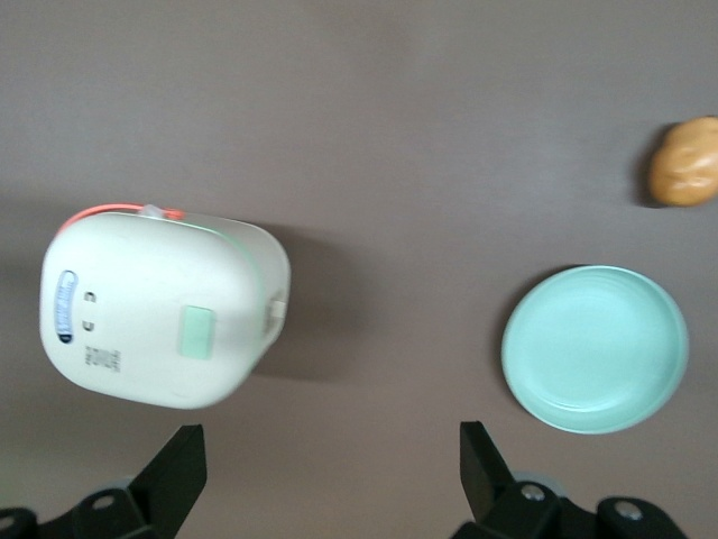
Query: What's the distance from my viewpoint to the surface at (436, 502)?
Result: Approximately 55.8 centimetres.
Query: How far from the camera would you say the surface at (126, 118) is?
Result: It's 51.5 centimetres away.
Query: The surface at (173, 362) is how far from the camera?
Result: I'd estimate 36.2 centimetres.
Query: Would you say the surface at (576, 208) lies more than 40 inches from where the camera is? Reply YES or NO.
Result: NO
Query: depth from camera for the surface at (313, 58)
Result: The surface at (313, 58) sits about 48.9 centimetres away.
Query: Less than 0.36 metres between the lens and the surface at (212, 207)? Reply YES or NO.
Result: NO
